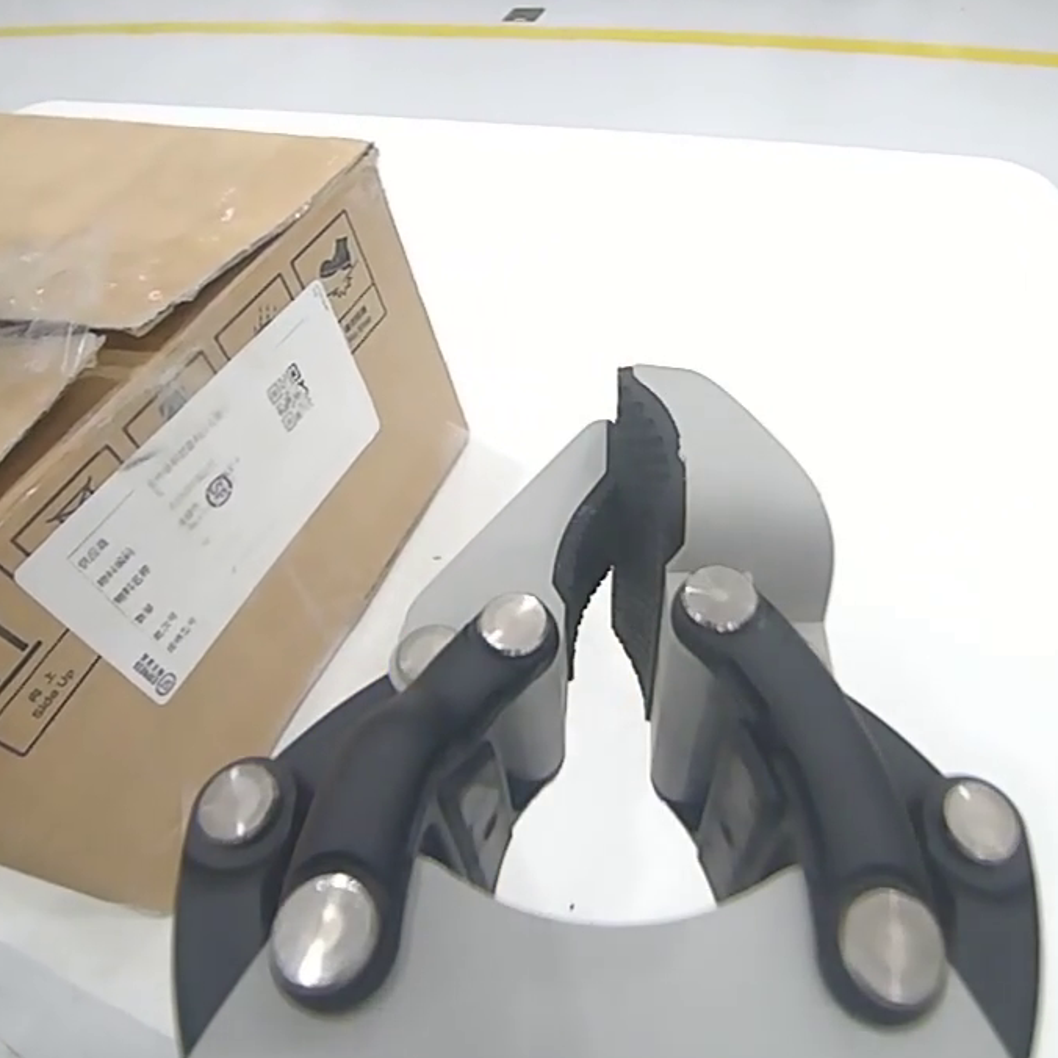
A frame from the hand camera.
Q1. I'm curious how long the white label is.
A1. Around 12.1 cm long.

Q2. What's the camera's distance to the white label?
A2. Its depth is about 22.7 cm.

